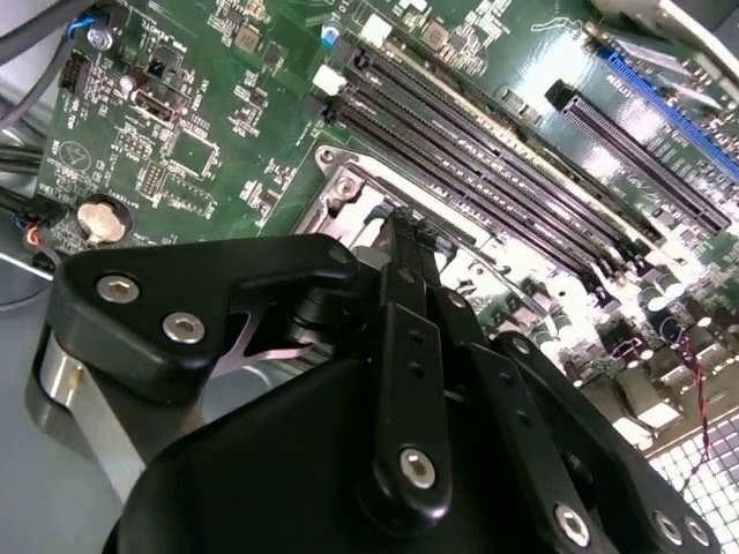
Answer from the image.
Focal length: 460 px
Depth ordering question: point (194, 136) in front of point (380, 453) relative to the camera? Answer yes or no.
No
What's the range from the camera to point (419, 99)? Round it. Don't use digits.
Six inches
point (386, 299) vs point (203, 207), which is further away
Point (203, 207)
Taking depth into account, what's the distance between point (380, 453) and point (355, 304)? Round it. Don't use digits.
Two inches
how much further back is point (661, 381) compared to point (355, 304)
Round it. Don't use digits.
Five inches
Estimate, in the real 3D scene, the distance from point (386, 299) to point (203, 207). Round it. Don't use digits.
Five inches
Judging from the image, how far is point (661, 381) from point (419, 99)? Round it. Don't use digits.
Seven inches
